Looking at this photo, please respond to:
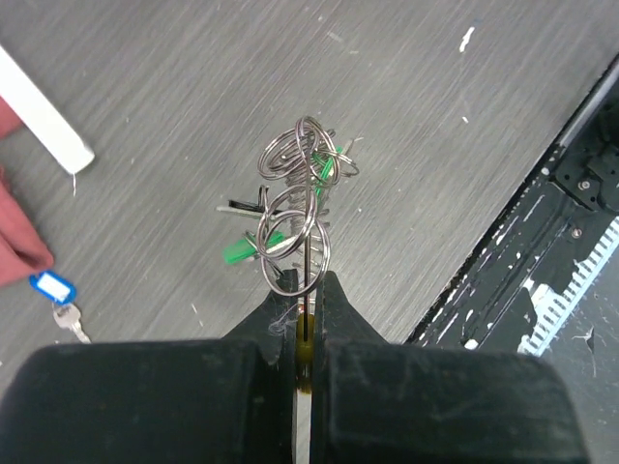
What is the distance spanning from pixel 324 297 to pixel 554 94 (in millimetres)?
464

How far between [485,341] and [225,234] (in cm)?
30.6

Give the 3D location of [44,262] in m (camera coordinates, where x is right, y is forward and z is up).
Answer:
(-0.256, 0.359, -0.028)

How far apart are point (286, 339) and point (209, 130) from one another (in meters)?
0.35

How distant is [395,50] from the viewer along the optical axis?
16.26 inches

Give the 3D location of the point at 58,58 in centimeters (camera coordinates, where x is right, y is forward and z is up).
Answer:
(-25.3, 37.5, 17.6)

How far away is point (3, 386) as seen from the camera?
0.36 metres

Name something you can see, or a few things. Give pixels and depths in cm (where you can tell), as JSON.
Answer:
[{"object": "blue-tagged key", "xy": [52, 287], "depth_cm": 36.7}, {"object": "keyring", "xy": [309, 223]}]

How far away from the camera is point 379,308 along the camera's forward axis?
0.41m

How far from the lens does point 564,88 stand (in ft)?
1.42

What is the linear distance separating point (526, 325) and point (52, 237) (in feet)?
1.68

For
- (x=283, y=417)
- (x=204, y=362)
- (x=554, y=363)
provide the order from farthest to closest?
(x=554, y=363), (x=283, y=417), (x=204, y=362)

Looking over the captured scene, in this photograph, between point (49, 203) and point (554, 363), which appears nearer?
point (49, 203)

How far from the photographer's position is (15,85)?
35.0 cm

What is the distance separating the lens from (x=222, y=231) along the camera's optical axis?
0.39 m

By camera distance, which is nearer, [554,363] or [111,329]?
[111,329]

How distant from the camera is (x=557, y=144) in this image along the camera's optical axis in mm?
434

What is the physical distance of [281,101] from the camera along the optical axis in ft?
1.31
